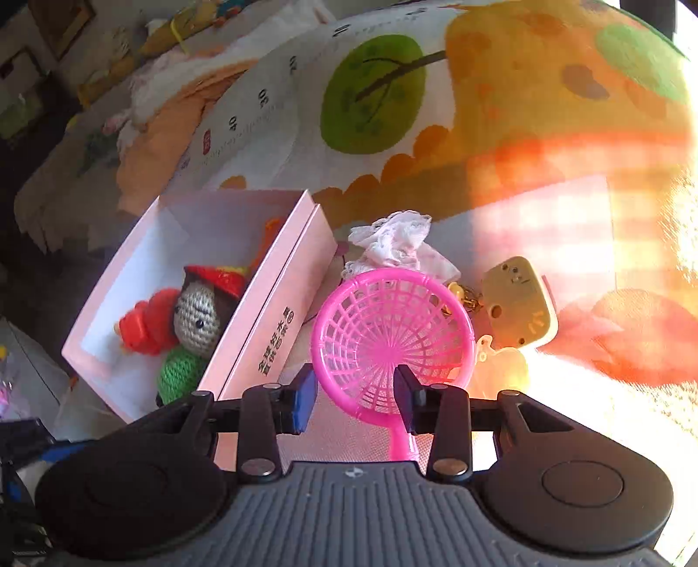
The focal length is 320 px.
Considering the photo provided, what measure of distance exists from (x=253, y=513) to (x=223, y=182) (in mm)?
424

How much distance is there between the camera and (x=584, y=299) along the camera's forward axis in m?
0.166

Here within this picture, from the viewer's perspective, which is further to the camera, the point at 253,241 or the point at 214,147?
the point at 214,147

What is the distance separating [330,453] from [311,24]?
0.958 metres

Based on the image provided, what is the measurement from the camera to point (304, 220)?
9.19 inches

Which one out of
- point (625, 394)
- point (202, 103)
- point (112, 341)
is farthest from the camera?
point (202, 103)

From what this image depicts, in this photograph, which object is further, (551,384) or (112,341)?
(112,341)

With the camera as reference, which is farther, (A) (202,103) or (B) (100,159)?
(B) (100,159)

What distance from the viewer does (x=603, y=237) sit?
0.511 ft

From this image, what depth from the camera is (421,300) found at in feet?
0.545

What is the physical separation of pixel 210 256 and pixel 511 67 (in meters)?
0.329

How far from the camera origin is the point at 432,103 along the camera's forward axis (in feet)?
0.751

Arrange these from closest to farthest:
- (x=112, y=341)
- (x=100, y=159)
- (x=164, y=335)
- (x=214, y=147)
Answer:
(x=164, y=335) < (x=112, y=341) < (x=214, y=147) < (x=100, y=159)

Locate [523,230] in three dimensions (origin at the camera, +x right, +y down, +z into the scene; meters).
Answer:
(0.113, -0.043, 0.194)

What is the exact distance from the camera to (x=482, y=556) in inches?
1.26

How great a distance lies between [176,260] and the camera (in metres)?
0.331

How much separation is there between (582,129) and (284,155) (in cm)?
34.8

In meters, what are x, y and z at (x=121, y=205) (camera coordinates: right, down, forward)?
(-0.518, -0.197, 0.564)

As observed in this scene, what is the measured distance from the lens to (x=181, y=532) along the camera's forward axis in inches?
1.32

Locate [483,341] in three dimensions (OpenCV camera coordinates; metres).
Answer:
(0.080, 0.029, 0.190)

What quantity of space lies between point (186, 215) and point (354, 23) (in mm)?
325

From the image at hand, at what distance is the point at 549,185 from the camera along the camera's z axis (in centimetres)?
17.7

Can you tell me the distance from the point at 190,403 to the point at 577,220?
0.221m
